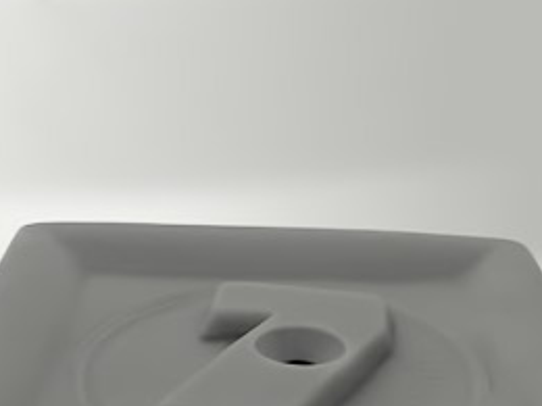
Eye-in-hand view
Prompt: How far is it from point (x=386, y=219) over to point (x=165, y=130)?
[A] 5.3 cm [B] 3.2 cm [C] 8.9 cm [D] 1.9 cm
Response: [A]

Prompt: How far is it from point (x=163, y=207) over to point (x=505, y=146)?
[A] 7.7 cm [B] 72.3 cm [C] 34.2 cm [D] 16.2 cm
Response: [A]

Prompt: How far is it from point (x=407, y=182) over to point (x=180, y=5)?
[A] 3.3 cm [B] 6.2 cm
Response: [B]

Prompt: Estimate how far from the lens point (x=386, y=219) is.
[A] 88.5 cm [B] 23.6 cm [C] 45.7 cm
Response: [B]

Prompt: Tell me how far into the scene point (x=165, y=130) sits, measured from the camera.
[A] 23.2 cm [B] 35.3 cm
Response: [A]

Prompt: Distance of point (x=180, y=5) from the lens?
[A] 22.5 cm [B] 48.8 cm
Response: [A]

Prompt: Please tell me the depth of point (x=267, y=192) as seen from the camera.
[A] 210.7 cm [B] 48.8 cm [C] 101.4 cm [D] 23.5 cm
Response: [D]

Prompt: Please report the distance between the lens and point (x=407, y=182).
[A] 23.3 cm [B] 45.7 cm [C] 16.6 cm [D] 32.6 cm
Response: [A]

